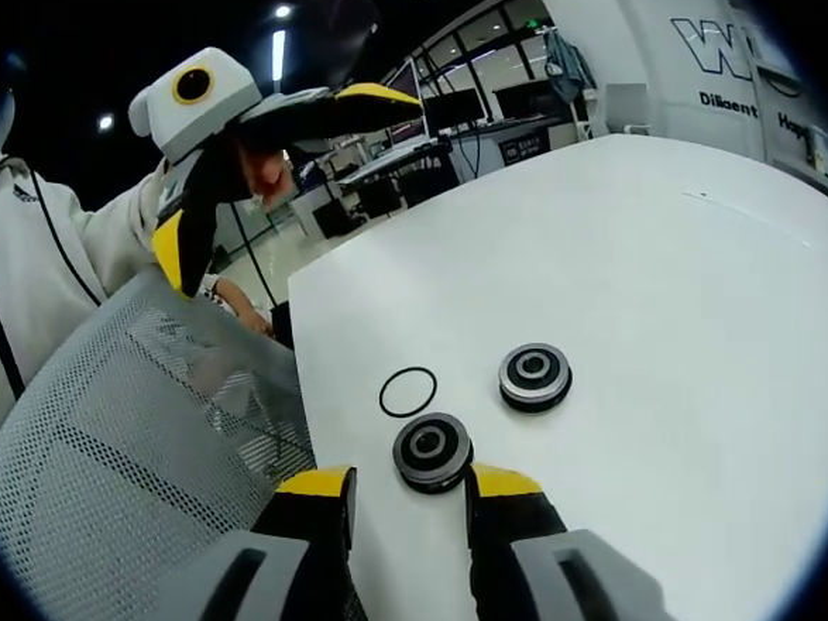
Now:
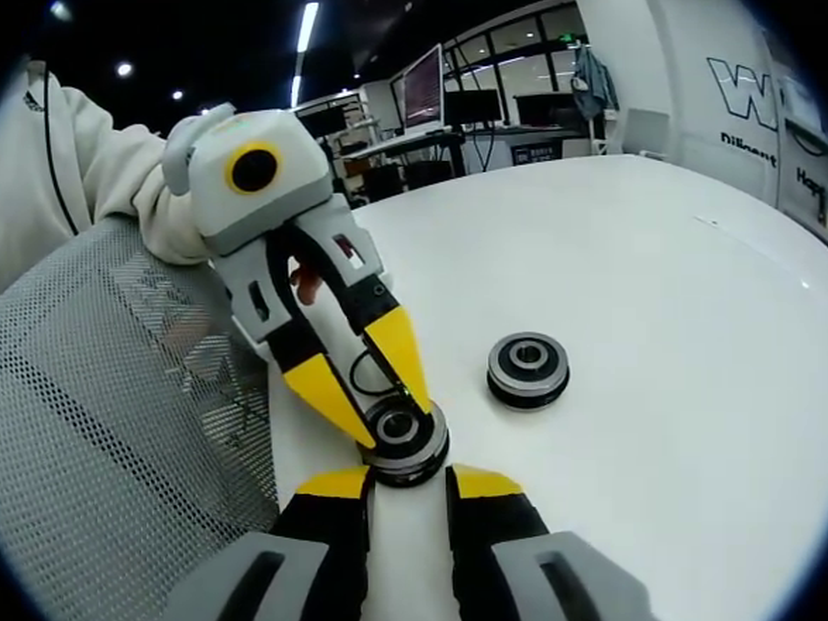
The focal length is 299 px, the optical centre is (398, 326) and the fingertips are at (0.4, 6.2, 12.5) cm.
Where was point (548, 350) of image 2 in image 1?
[549, 359]
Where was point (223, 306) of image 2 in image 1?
[241, 344]
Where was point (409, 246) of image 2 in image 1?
[412, 267]
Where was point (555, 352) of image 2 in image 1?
[556, 359]
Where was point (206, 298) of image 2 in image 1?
[224, 338]
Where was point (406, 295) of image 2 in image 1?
[417, 319]
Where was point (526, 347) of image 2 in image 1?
[530, 359]
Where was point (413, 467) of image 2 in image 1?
[445, 475]
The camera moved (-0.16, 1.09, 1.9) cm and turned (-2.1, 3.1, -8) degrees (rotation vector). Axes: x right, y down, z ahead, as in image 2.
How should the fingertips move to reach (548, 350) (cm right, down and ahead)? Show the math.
In image 1: (549, 359)
Lens distortion: too large to triangulate
Depth ~ 13.7 cm
Right of the camera ~ 7.5 cm
Down from the camera ~ 1.2 cm
From the fingertips = (right, down, depth) - fingertips = (7.5, 1.2, 13.7) - (0.4, 6.2, 12.5) = (7.1, -5.0, 1.2) cm
Between the fingers? no
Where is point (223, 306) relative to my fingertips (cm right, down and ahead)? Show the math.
In image 1: (241, 344)
Lens distortion: too large to triangulate
Depth ~ 24.9 cm
Right of the camera ~ -16.6 cm
Down from the camera ~ -1.9 cm
From the fingertips = (right, down, depth) - fingertips = (-16.6, -1.9, 24.9) - (0.4, 6.2, 12.5) = (-17.0, -8.1, 12.4) cm
Between the fingers? no
